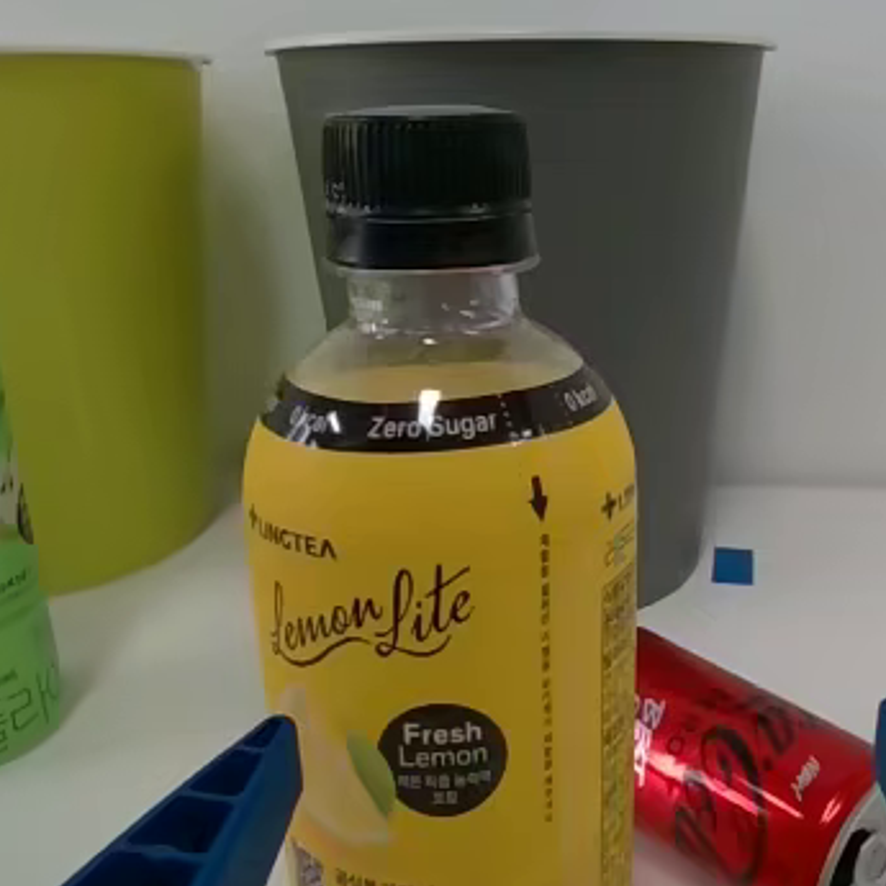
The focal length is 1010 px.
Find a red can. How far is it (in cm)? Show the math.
Pixel: (799, 820)
Opposite edges: (710, 869), (803, 709)
Apparent size = sqrt((803 - 710)^2 + (869 - 709)^2) = 185 px
True size ≈ 4.8 cm
Distance = focal length * true size / apparent size = 1010 * 4.8 / 185 = 26.2 cm
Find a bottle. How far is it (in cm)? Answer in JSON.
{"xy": [440, 540], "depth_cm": 13.4}
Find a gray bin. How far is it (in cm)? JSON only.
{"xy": [638, 181], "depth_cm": 35.9}
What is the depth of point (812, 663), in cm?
39.1
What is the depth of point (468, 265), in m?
0.137
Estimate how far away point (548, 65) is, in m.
0.330
